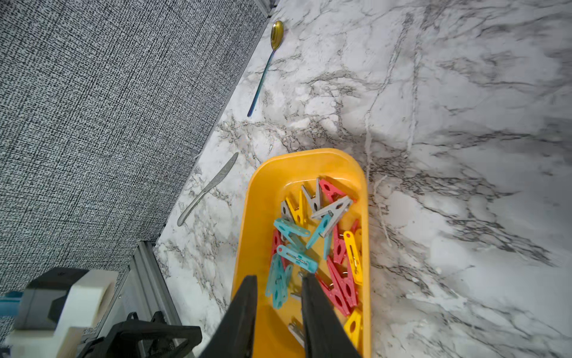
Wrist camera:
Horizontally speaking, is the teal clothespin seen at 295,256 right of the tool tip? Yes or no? Yes
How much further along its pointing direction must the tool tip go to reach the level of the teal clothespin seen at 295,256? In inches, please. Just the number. 5.3
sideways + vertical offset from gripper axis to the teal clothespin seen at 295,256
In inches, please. right by 0.8, then down by 5.0
